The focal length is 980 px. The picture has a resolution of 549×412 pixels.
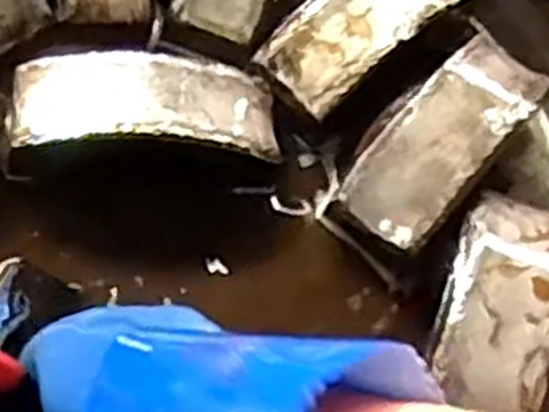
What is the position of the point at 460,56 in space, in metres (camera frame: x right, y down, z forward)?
(0.116, -0.095, 0.645)

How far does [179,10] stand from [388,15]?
0.132 metres

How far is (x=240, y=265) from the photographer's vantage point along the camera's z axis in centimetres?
58.8

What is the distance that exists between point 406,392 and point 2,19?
35.0 cm

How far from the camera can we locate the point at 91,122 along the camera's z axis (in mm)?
553

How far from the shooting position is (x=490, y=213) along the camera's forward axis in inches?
23.12

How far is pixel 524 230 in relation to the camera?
0.583 m

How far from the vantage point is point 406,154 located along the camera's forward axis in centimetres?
59.0

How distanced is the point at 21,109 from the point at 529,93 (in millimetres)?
313

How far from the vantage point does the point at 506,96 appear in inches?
24.67

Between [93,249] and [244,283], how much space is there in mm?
92

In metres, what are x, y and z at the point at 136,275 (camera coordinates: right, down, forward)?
(-0.080, 0.041, 0.566)

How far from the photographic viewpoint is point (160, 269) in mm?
572

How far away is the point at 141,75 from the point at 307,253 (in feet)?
0.482

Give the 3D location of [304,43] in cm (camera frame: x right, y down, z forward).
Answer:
(1.8, -10.1, 61.5)

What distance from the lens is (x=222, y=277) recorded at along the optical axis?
0.579 meters

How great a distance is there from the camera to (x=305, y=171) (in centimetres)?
63.0
